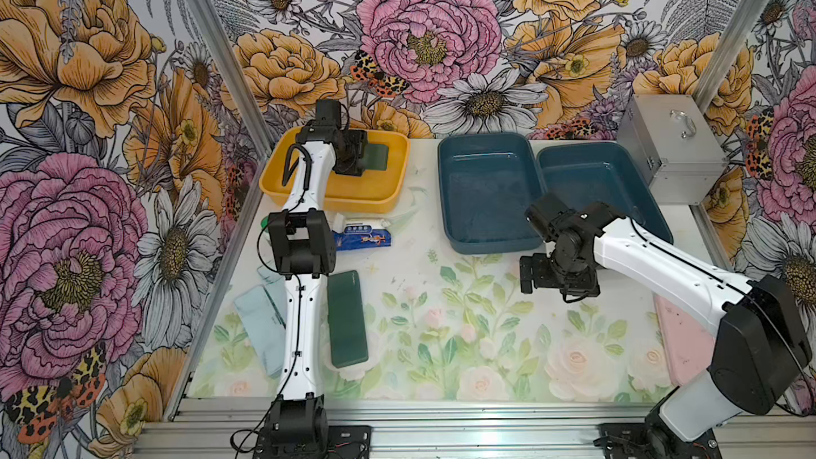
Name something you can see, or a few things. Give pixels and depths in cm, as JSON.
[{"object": "silver metal case", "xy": [667, 136], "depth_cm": 104.7}, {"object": "small teal plastic tray", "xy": [470, 163], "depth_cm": 117.6}]
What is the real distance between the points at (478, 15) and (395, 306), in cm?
67.7
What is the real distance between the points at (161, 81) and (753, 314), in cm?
101.1
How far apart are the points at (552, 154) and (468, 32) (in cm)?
37.9
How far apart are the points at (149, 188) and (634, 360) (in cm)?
98.6
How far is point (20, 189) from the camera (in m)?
0.56
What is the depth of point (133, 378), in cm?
75.7
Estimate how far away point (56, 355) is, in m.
0.61
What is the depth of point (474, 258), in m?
1.01
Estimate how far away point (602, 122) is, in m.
1.24
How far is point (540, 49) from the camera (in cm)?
105.0
